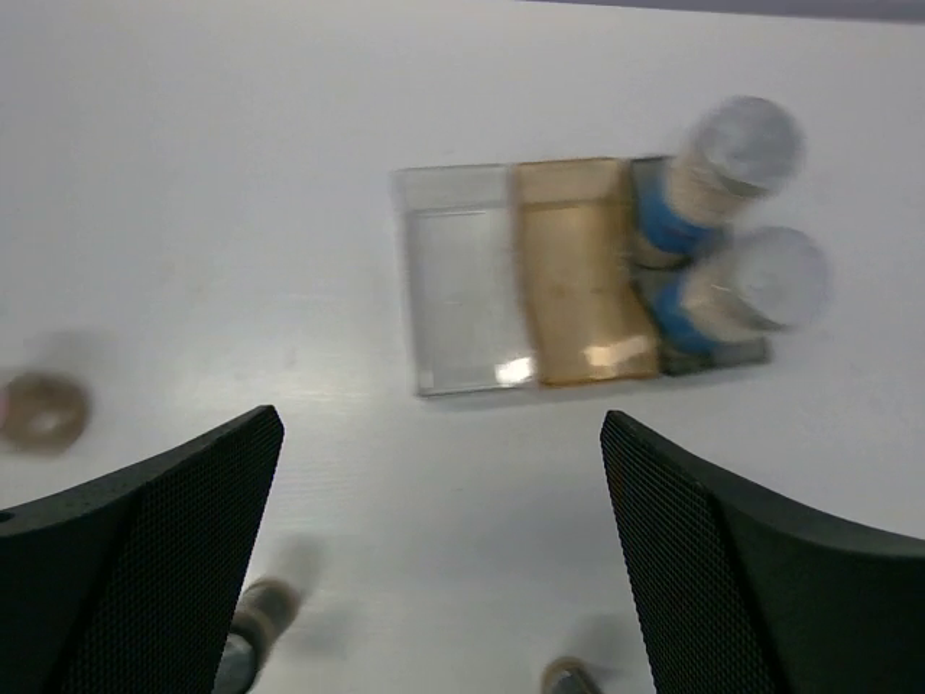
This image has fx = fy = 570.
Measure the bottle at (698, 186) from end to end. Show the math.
Actual span: about 12.6 cm
Edge pixels: (636, 235), (790, 116)
Apparent span = sqrt((790 - 636)^2 + (235 - 116)^2) = 195 px
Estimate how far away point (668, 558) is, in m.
0.101
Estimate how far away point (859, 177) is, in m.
0.488
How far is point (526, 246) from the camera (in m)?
0.454
